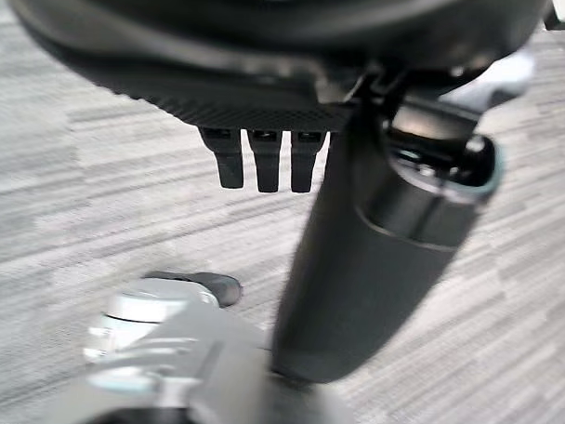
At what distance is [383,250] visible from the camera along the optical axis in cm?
6.3

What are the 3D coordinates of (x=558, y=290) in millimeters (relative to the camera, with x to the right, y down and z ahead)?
(789, 224, 760)

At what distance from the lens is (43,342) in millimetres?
447

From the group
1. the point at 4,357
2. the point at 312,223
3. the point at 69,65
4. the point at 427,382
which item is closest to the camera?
the point at 69,65

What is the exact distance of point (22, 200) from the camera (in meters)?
0.469

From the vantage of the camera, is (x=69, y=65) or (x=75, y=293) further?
(x=75, y=293)

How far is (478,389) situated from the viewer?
25.62 inches

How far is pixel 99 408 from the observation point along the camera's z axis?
9.1 centimetres

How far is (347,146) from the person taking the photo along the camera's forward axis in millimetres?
64

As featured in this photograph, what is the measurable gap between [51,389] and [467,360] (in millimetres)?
848

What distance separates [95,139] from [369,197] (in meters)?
0.575

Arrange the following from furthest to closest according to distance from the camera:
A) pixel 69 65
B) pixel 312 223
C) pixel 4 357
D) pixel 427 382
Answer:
pixel 427 382
pixel 4 357
pixel 312 223
pixel 69 65

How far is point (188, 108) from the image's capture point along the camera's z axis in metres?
0.066

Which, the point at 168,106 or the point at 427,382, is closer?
the point at 168,106

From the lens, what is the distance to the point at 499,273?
711 mm

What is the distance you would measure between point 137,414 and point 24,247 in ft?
1.708

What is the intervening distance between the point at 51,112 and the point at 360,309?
617mm

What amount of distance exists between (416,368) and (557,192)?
0.668 meters

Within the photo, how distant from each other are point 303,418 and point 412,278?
7.6cm

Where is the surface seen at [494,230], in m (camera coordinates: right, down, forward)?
(0.562, 0.048, 0.724)

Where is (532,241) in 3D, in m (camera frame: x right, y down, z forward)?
(0.692, 0.081, 0.750)

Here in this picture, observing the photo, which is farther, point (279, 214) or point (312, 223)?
point (279, 214)

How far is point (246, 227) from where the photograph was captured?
0.553 metres
